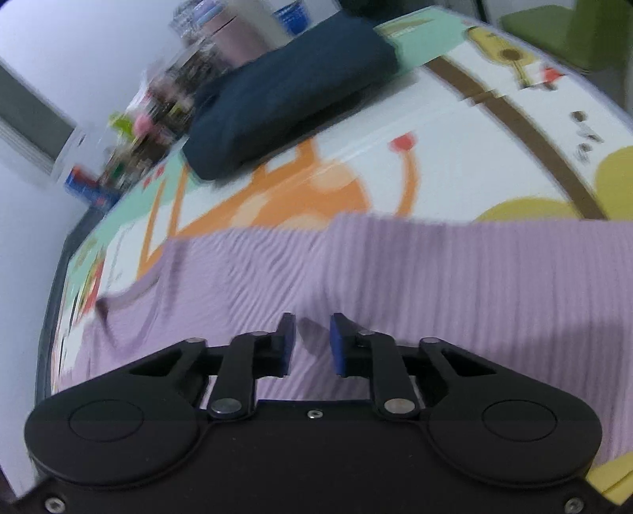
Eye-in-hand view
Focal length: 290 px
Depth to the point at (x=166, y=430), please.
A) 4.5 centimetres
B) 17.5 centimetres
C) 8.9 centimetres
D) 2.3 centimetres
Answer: A) 4.5 centimetres
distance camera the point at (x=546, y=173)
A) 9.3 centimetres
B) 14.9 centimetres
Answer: B) 14.9 centimetres
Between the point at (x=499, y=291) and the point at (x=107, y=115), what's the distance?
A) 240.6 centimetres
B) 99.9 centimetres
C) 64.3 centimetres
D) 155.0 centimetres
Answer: D) 155.0 centimetres
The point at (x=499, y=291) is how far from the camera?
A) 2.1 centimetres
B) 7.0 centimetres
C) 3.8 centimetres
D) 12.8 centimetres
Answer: D) 12.8 centimetres
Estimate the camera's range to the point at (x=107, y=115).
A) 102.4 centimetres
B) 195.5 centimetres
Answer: A) 102.4 centimetres
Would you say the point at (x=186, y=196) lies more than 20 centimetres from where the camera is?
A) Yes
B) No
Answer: A) Yes
